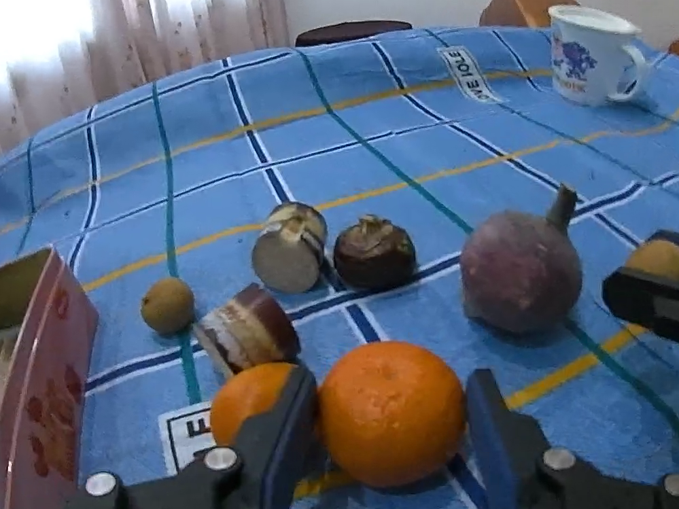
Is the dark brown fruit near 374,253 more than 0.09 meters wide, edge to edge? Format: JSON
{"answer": false}
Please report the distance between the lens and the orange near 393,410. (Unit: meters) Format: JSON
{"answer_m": 0.109}
